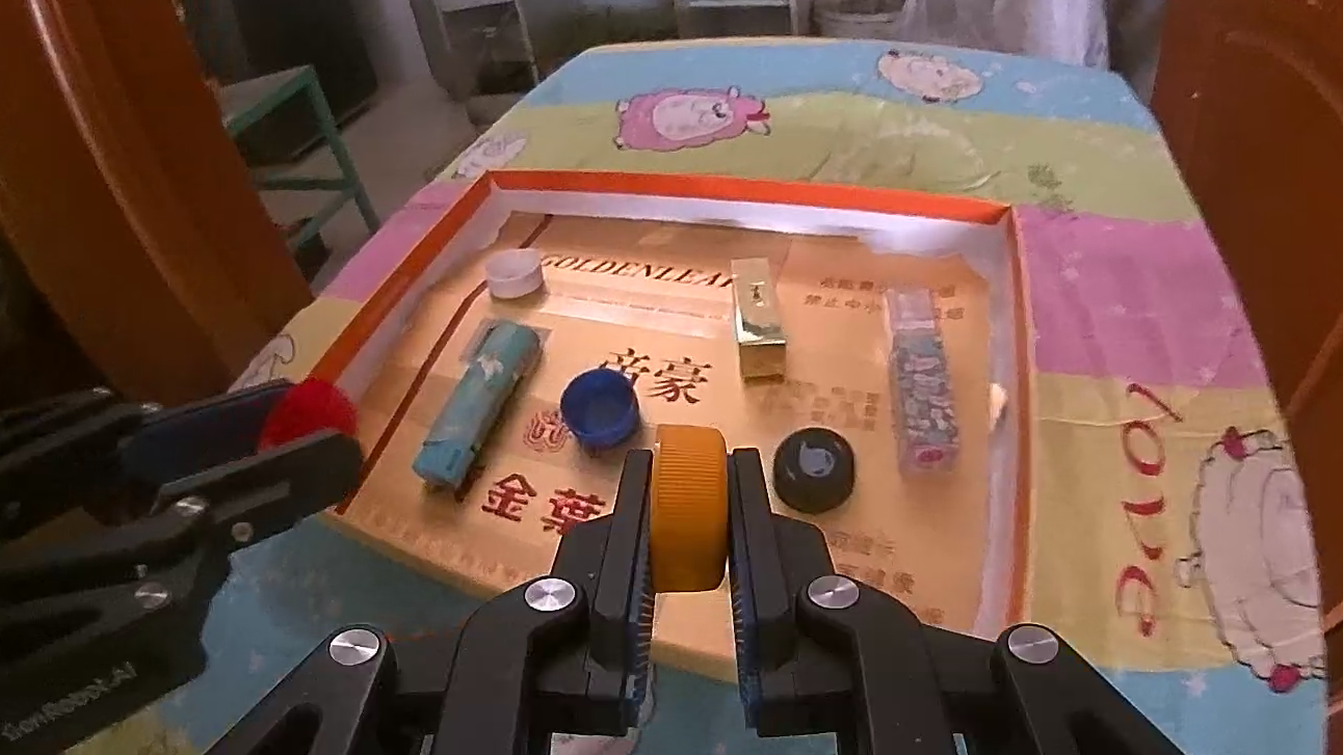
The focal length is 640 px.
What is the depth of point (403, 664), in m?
0.067
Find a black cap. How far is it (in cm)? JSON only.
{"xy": [814, 470], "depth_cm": 21.2}
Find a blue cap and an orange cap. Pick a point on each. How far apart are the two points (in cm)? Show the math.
Blue cap: at (601, 405), depth ≈ 24.7 cm
Orange cap: at (691, 507), depth ≈ 9.8 cm
Difference across the image ≈ 3.8 cm
Depth difference = 24.7 - 9.8 = 14.9 cm
Straight-line distance = √(difference across the image² + depth difference²) = √(3.8² + 14.9²) = 15.4 cm
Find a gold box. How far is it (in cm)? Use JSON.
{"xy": [759, 328], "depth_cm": 25.3}
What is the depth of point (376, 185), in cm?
190.5
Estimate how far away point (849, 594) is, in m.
0.079
